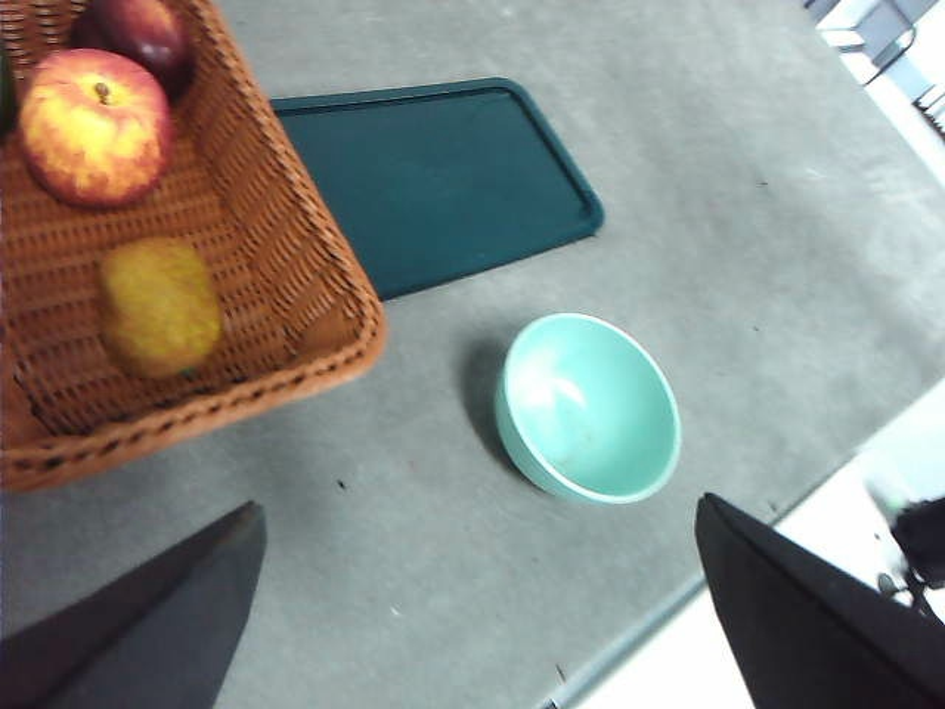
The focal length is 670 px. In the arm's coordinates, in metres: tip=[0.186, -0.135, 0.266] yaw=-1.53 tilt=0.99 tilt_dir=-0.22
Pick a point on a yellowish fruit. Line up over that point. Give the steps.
Yellowish fruit: pixel (158, 307)
Spot straight below the gripper: (292, 690)
Gap right in the image: about -0.094 m
Gap up in the image: about 0.147 m
Image right, in the arm's axes = (cos(yaw), sin(yaw)) = (cos(-1.53), sin(-1.53)) = (0.041, -0.999)
Image up, in the arm's axes = (-sin(yaw), cos(yaw)) = (0.999, 0.041)
Move = gap right * image right + gap up * image up = -0.094 * (0.041, -0.999) + 0.147 * (0.999, 0.041) = (0.143, 0.100) m
Target = tip + move = (0.186, -0.135) + (0.143, 0.100) = (0.329, -0.035) m
Length of the move = sqrt(0.143^2 + 0.100^2) = 0.174 m
Lined up before the move (within 0.02 m)? 0.174 >= 0.02, so no
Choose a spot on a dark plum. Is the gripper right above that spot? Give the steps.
Dark plum: pixel (142, 33)
Spot straight below the gripper: (292, 690)
Gap right in the image: about -0.139 m
Gap up in the image: about 0.300 m
Image right, in the arm's axes = (cos(yaw), sin(yaw)) = (cos(-1.53), sin(-1.53)) = (0.041, -0.999)
Image up, in the arm's axes = (-sin(yaw), cos(yaw)) = (0.999, 0.041)
Move = gap right * image right + gap up * image up = -0.139 * (0.041, -0.999) + 0.300 * (0.999, 0.041) = (0.294, 0.151) m
Target = tip + move = (0.186, -0.135) + (0.294, 0.151) = (0.480, 0.016) m
Length of the move = sqrt(0.294^2 + 0.151^2) = 0.331 m
Lined up (within 0.02 m)? 0.331 >= 0.02, so no
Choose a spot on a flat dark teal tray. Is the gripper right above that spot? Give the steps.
Flat dark teal tray: pixel (428, 177)
Spot straight below the gripper: (292, 690)
Gap right in the image: about 0.043 m
Gap up in the image: about 0.340 m
Image right, in the arm's axes = (cos(yaw), sin(yaw)) = (cos(-1.53), sin(-1.53)) = (0.041, -0.999)
Image up, in the arm's axes = (-sin(yaw), cos(yaw)) = (0.999, 0.041)
Move = gap right * image right + gap up * image up = 0.043 * (0.041, -0.999) + 0.340 * (0.999, 0.041) = (0.341, -0.029) m
Target = tip + move = (0.186, -0.135) + (0.341, -0.029) = (0.527, -0.164) m
Length of the move = sqrt(0.341^2 + (-0.029)^2) = 0.342 m
Lined up (within 0.02 m)? 0.342 >= 0.02, so no
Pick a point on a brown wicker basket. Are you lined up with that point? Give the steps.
Brown wicker basket: pixel (288, 237)
Spot straight below the gripper: (292, 690)
Gap right in the image: about -0.045 m
Gap up in the image: about 0.220 m
Image right, in the arm's axes = (cos(yaw), sin(yaw)) = (cos(-1.53), sin(-1.53)) = (0.041, -0.999)
Image up, in the arm's axes = (-sin(yaw), cos(yaw)) = (0.999, 0.041)
Move = gap right * image right + gap up * image up = -0.045 * (0.041, -0.999) + 0.220 * (0.999, 0.041) = (0.218, 0.054) m
Target = tip + move = (0.186, -0.135) + (0.218, 0.054) = (0.404, -0.081) m
Length of the move = sqrt(0.218^2 + 0.054^2) = 0.225 m
Lined up (within 0.02 m)? 0.225 >= 0.02, so no
